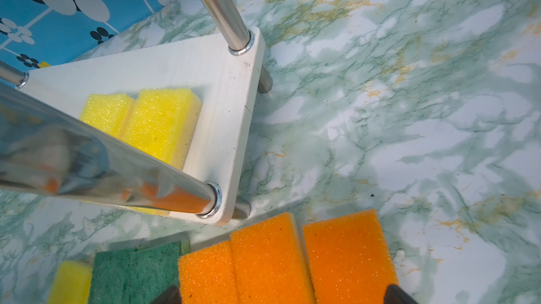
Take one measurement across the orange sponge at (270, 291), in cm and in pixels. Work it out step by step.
Physical size: about 7.0 cm
Opposite edges: (239, 297), (311, 285)
Apparent size = sqrt((311 - 239)^2 + (297 - 285)^2) = 73 px
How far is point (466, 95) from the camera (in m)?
0.201
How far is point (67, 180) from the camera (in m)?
0.091
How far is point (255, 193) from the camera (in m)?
0.246
